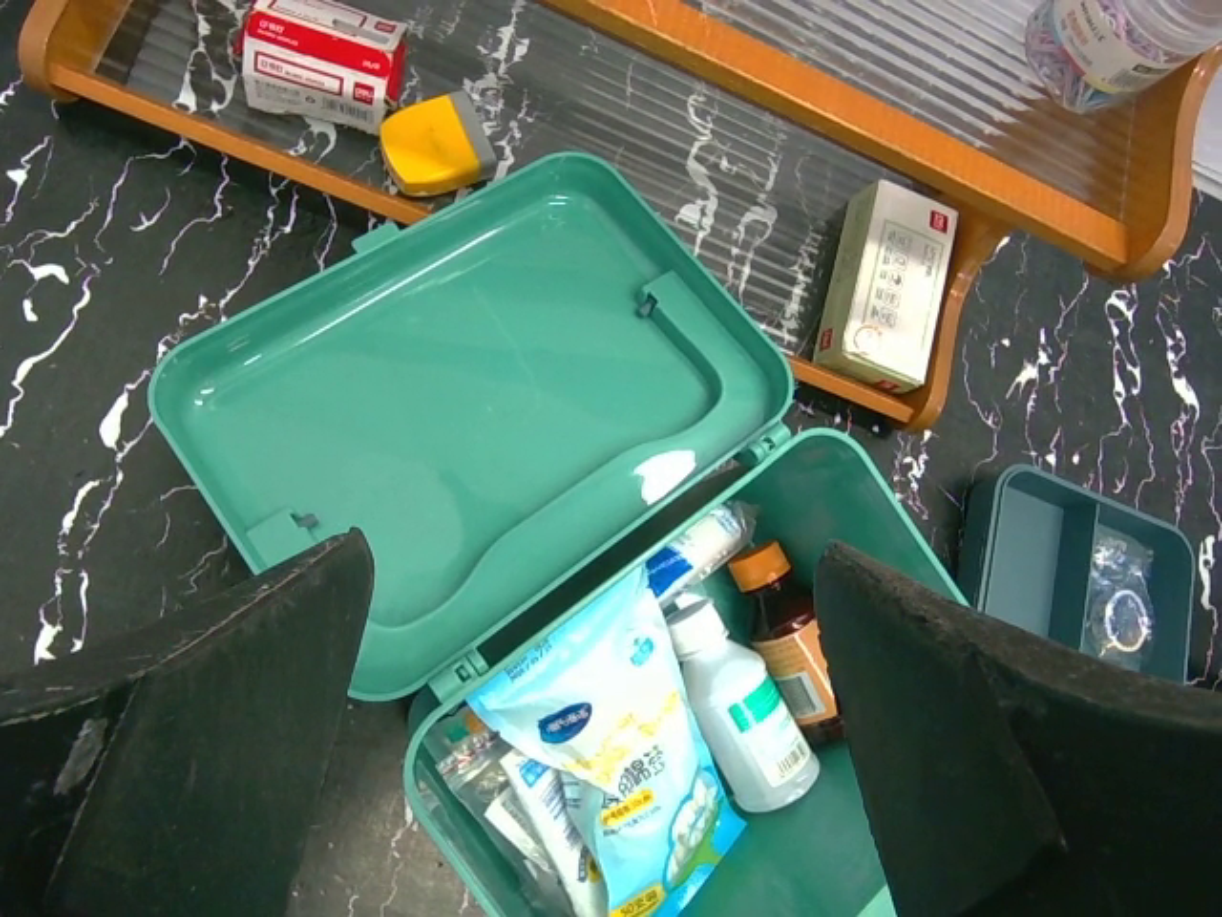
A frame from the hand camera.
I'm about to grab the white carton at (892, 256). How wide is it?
around 6.1 cm
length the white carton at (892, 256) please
around 11.6 cm
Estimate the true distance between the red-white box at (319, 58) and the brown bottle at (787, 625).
around 36.2 cm
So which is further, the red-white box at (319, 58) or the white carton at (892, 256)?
the white carton
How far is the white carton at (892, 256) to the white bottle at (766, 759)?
around 28.3 cm
